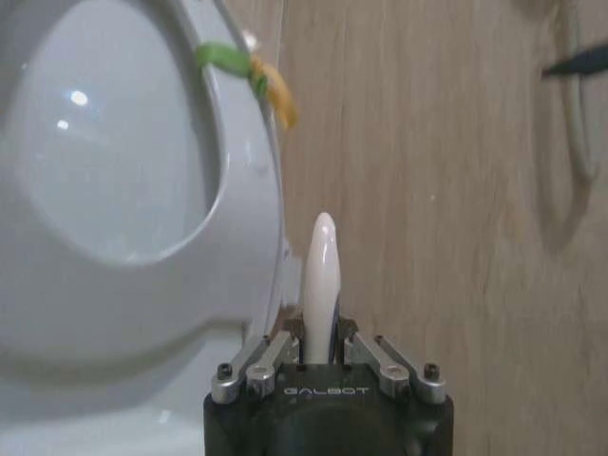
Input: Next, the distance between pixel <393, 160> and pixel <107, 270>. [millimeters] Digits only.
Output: 540
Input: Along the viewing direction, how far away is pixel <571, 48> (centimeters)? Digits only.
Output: 46.5
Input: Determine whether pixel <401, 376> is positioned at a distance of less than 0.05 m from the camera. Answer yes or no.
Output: No
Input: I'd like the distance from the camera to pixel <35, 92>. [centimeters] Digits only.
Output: 30.0
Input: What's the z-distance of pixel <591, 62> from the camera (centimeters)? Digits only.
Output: 30.0
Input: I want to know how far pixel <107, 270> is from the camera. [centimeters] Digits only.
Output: 27.2
